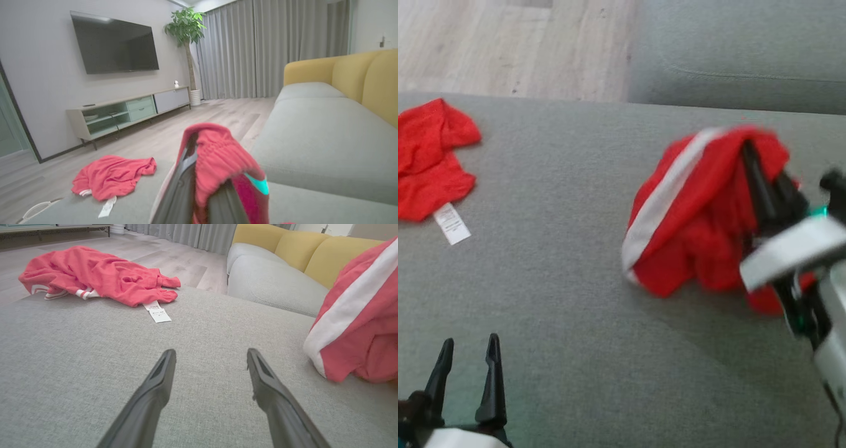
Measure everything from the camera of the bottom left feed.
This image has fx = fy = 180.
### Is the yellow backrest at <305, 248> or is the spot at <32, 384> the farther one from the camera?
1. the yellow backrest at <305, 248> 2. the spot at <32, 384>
1

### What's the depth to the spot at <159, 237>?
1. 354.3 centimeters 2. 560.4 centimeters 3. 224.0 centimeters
1

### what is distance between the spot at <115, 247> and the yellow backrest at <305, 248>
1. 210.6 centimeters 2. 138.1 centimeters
1

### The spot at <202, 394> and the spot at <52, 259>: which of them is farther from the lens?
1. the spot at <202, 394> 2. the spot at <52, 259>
2

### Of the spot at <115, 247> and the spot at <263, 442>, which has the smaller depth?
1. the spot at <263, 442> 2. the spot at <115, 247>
1

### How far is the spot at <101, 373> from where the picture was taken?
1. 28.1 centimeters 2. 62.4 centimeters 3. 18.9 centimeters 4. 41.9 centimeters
3

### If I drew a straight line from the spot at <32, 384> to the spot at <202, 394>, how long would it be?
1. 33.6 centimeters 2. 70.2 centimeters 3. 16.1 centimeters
3

